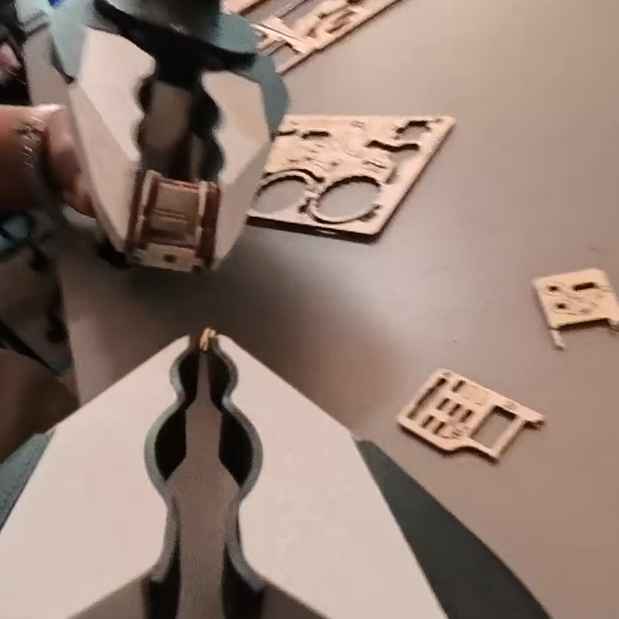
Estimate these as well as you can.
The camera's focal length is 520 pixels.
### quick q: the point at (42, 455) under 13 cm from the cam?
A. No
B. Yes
B

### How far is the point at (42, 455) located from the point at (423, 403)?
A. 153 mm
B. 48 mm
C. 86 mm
A

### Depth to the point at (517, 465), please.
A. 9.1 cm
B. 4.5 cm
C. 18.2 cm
C

